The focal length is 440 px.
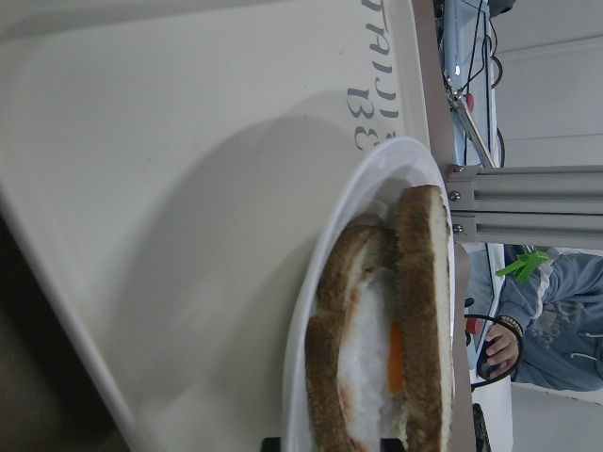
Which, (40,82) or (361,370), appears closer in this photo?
(40,82)

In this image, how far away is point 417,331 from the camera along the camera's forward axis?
16.5 cm

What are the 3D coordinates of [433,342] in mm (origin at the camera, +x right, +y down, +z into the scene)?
(49, 43, 164)

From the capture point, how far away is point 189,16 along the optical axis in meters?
0.158

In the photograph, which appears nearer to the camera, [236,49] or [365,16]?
[236,49]

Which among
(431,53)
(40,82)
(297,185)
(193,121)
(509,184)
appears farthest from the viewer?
(509,184)

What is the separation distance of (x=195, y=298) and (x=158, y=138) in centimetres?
6.1

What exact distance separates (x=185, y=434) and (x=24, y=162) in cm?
11.2

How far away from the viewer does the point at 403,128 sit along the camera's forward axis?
31.5 cm

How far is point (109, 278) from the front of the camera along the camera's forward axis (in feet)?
0.459

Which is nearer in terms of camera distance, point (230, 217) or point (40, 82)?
point (40, 82)

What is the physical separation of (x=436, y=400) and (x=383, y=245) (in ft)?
0.206

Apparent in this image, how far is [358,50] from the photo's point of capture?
25.8 cm

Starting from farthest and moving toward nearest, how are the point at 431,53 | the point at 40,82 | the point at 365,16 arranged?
1. the point at 431,53
2. the point at 365,16
3. the point at 40,82

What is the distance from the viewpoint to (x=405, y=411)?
17.1 centimetres

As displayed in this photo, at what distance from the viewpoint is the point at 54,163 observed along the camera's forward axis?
124 mm

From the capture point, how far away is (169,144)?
0.504 feet

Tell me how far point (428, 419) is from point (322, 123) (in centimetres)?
14.7

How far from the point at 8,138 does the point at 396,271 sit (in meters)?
0.137

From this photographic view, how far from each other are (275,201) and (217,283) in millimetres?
48

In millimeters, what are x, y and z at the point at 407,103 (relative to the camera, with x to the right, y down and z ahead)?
(76, -90, 316)

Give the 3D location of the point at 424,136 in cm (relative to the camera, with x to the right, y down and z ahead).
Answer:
(9.5, -7.2, 34.1)

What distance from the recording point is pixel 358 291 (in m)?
0.169
